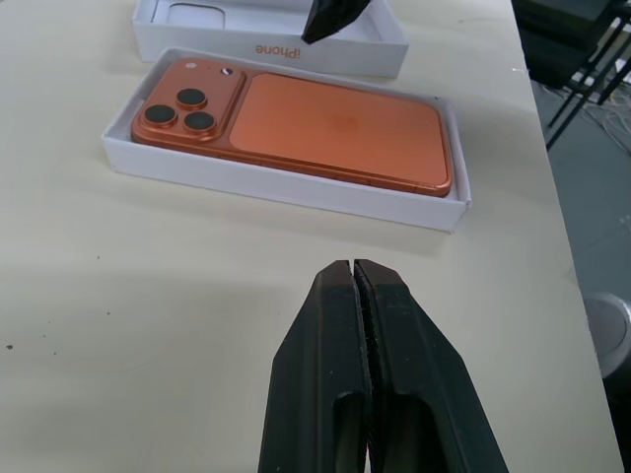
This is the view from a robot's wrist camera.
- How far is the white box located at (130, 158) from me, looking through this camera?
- 184 mm.
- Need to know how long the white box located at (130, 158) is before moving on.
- 173 mm.
